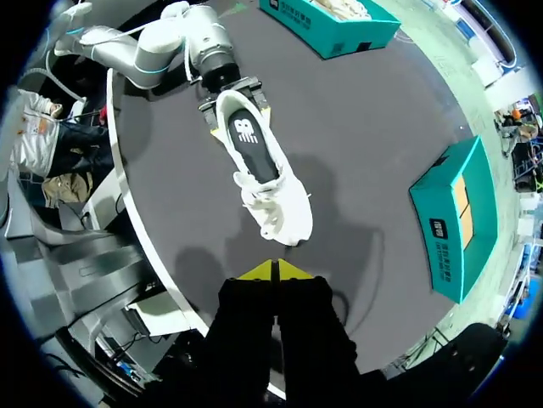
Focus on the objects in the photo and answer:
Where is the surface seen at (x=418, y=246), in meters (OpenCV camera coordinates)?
(0.382, 0.137, 0.353)

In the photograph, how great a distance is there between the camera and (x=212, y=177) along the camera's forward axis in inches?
14.16

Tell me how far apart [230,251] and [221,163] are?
0.184 m

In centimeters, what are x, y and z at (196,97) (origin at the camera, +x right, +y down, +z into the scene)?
(-19.5, -24.2, 36.5)

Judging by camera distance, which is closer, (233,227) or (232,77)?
(232,77)

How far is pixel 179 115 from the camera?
1.194ft

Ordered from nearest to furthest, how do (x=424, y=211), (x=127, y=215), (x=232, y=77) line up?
(x=232, y=77), (x=424, y=211), (x=127, y=215)

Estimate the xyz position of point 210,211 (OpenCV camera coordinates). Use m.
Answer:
(-0.135, 0.032, 0.358)

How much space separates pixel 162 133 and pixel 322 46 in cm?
46.3

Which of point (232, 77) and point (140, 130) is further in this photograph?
point (140, 130)

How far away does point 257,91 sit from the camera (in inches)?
12.23

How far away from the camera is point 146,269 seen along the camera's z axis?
57.6 centimetres

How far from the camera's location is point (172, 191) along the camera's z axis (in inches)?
14.18

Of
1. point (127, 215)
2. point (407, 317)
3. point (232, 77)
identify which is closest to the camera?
point (232, 77)

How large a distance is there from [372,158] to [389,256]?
0.779 feet

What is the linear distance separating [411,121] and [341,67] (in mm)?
244

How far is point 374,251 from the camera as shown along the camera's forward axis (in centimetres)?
35.5

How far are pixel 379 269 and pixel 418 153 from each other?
32.1 cm

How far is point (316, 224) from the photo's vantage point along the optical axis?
0.357 metres

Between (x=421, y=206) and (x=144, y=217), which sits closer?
(x=421, y=206)

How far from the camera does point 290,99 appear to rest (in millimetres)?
364

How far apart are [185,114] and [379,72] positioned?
21.50 inches

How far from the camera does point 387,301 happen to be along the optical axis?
351 mm
